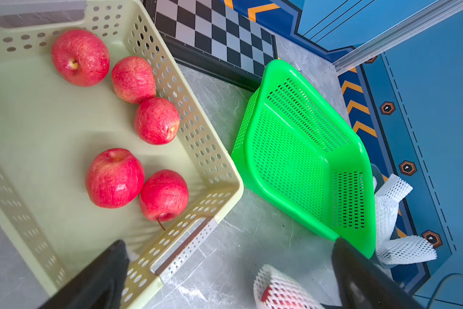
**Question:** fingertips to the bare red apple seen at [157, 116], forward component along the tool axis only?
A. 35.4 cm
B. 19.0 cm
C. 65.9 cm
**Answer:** B

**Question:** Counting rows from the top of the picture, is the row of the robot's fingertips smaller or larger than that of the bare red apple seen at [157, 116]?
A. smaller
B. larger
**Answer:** B

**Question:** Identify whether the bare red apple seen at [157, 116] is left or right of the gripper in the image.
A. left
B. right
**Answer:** A

